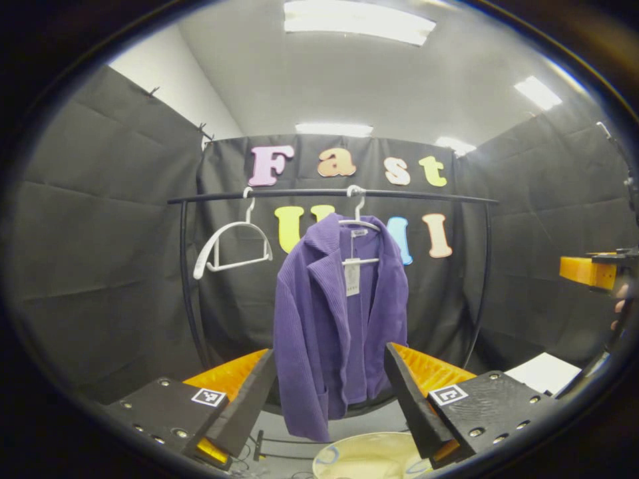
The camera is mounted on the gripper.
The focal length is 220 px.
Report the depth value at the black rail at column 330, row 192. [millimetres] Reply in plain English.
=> The z-distance from the camera to the black rail at column 330, row 192 is 504 millimetres.
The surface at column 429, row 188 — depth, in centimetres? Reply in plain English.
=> Along the camera's viewing axis, the surface at column 429, row 188 is 111.0 centimetres out.
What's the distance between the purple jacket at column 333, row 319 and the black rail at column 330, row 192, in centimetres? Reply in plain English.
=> The segment joining the purple jacket at column 333, row 319 and the black rail at column 330, row 192 has a length of 32.8 centimetres.
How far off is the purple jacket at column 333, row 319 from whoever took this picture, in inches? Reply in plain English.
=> The distance from the camera to the purple jacket at column 333, row 319 is 14.7 inches.
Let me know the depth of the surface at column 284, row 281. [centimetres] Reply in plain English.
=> The surface at column 284, row 281 is at a depth of 35.2 centimetres.
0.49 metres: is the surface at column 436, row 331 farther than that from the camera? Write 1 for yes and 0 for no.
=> 1
